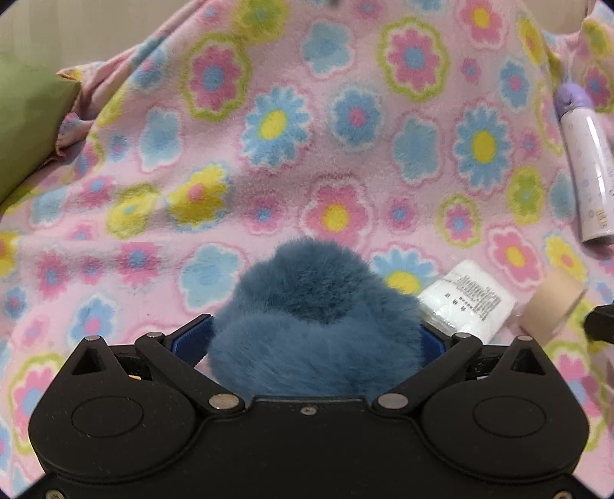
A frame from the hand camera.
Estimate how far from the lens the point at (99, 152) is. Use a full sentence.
Judging by eye, the point at (99, 152) is 23.6 centimeters from the camera.
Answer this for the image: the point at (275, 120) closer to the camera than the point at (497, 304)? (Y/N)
N.
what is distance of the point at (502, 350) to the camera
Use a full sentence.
The estimated depth of the point at (502, 350) from the camera is 7.9 centimeters.
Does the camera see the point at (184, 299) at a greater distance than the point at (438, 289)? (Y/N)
Y.
